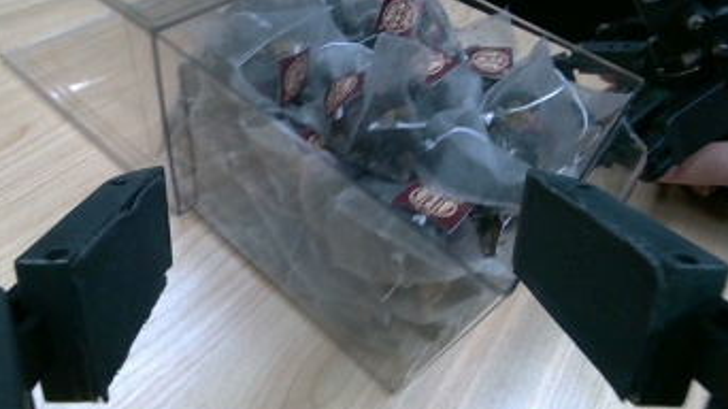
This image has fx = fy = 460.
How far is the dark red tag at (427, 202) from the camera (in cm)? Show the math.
Real span: about 2.0 cm
Endpoints: (402, 190), (460, 219)
Span in pixels = sqrt((460 - 402)^2 + (219 - 190)^2) = 65 px
Distance = focal length * real span / span in pixels = 460 * 2.0 / 65 = 14.2 cm
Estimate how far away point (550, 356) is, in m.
0.210
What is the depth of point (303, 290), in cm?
20.1
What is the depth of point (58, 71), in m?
0.246
